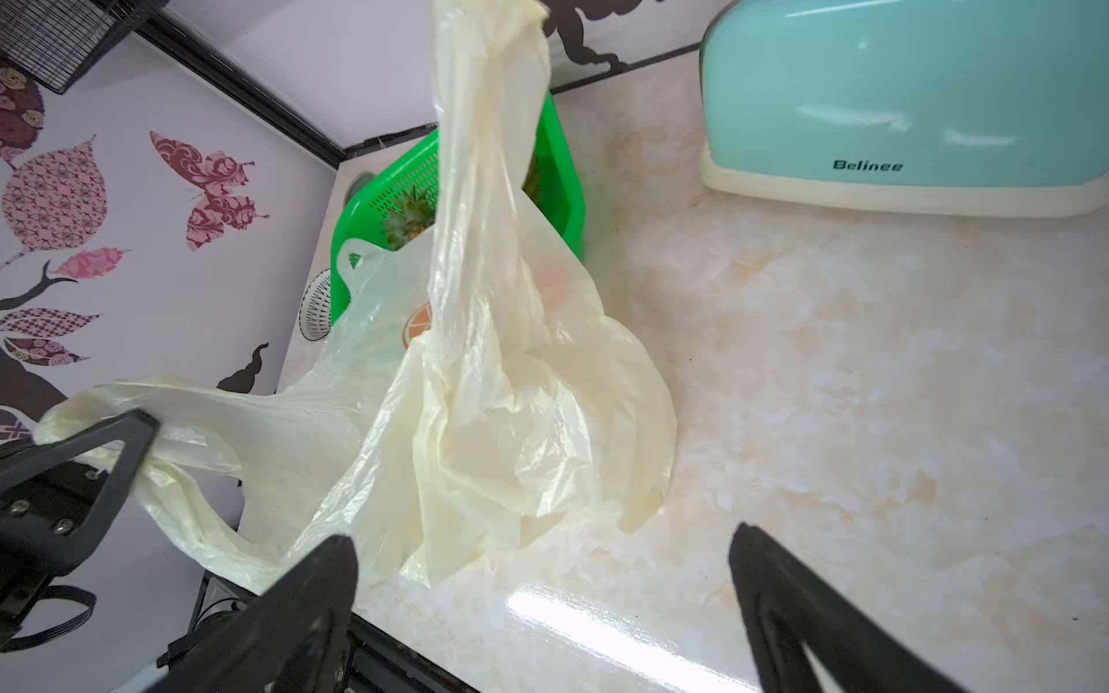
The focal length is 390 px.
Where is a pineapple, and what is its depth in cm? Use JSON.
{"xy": [406, 222], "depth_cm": 53.5}
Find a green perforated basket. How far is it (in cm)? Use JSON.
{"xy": [413, 169], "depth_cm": 54.8}
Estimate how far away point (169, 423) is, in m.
0.238
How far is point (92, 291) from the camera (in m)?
0.568
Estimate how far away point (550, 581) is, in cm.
40.0
